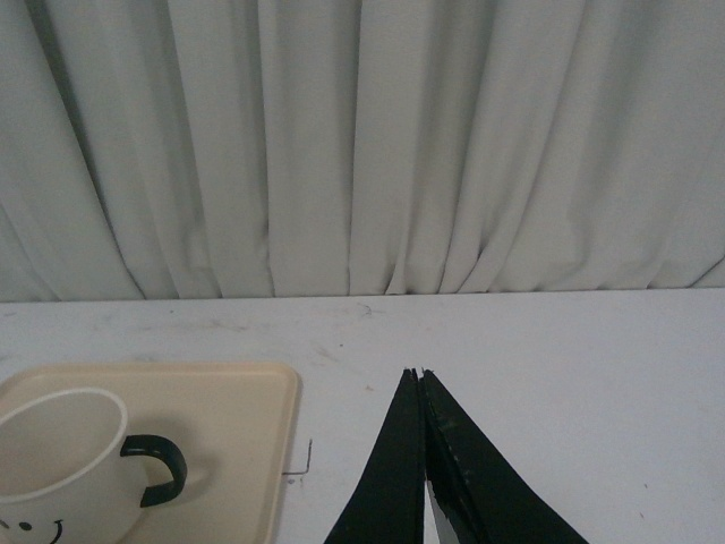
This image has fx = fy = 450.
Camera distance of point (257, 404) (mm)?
approximately 455 mm
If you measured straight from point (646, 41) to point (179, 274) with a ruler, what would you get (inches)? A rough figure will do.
approximately 23 in
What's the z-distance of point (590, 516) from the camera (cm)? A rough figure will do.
approximately 36 cm
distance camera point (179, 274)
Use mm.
approximately 580 mm
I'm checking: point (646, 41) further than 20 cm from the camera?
yes
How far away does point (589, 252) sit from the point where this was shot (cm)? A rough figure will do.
approximately 59 cm
